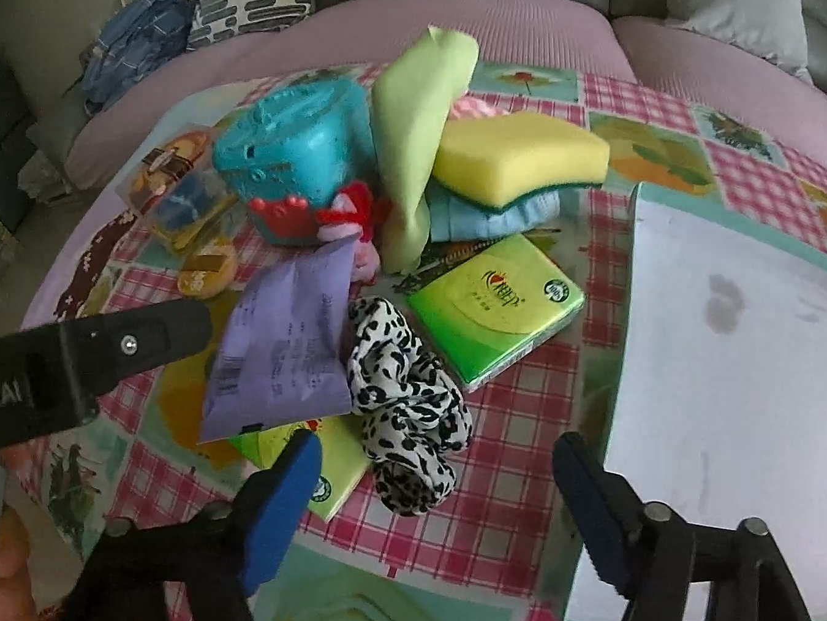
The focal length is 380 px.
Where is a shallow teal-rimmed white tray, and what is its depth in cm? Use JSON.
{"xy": [752, 392], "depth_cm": 14.9}
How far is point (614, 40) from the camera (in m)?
0.460
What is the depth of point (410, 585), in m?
0.138
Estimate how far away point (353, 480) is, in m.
0.140
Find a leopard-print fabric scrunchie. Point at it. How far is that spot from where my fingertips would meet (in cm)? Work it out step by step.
Where the fingertips would meet: pixel (436, 437), depth ≈ 12.9 cm
Leopard-print fabric scrunchie: pixel (409, 398), depth ≈ 13.1 cm
Ahead = object depth - fingertip depth = 13.1 - 12.9 = 0.2 cm
Right of the fingertips ≈ -1.0 cm
Down from the fingertips ≈ -1.4 cm
Straight-line distance = √(ahead² + right² + down²) = √(0.2² + (-1.0)² + (-1.4)²) = 1.7 cm
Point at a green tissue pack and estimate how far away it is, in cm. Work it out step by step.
Location: (498, 309)
Edge pixels: (468, 260), (530, 351)
Span in pixels = √((530 - 468)² + (351 - 260)²) = 110 px
Actual span ≈ 4.8 cm
Distance from the camera = focal length · actual span / span in pixels = 380 · 4.8 / 110 = 16.6 cm
